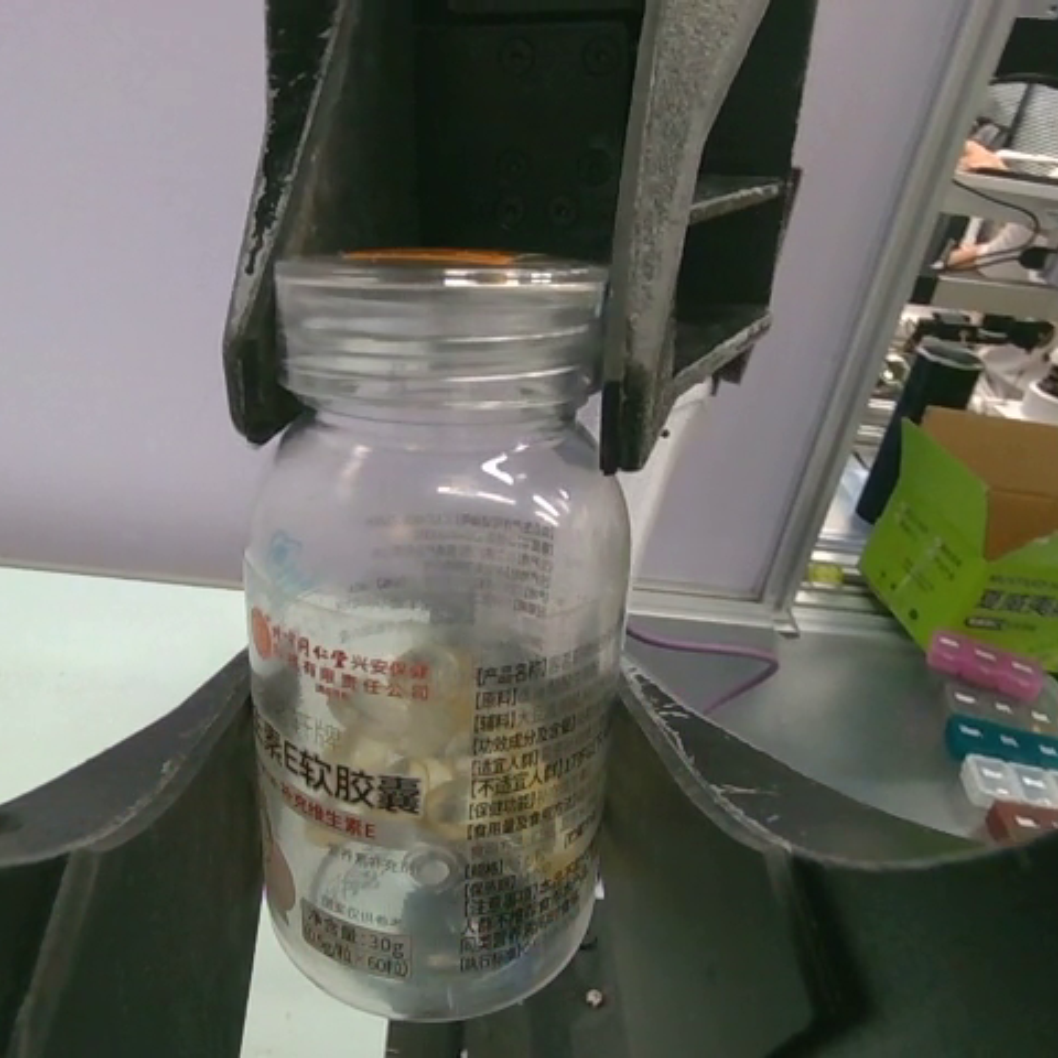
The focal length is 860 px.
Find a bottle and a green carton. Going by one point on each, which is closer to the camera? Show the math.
Bottle: pixel (441, 541), depth ≈ 10.2 cm
Green carton: pixel (979, 490), depth ≈ 73.2 cm
Comparison: 10.2 < 73.2
Closer: bottle
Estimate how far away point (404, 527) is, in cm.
10.2
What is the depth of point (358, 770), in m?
0.110
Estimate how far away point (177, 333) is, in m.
0.749
